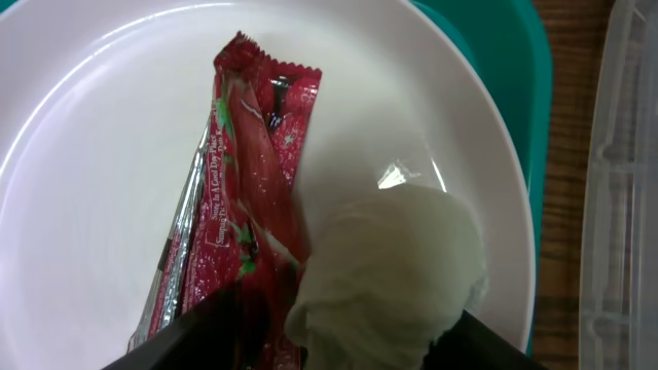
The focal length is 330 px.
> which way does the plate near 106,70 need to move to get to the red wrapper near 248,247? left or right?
Right.
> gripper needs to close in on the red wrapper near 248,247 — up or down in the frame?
Up.
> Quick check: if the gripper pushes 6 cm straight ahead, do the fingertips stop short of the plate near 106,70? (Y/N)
N.
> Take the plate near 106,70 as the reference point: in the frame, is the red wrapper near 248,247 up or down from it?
Down.
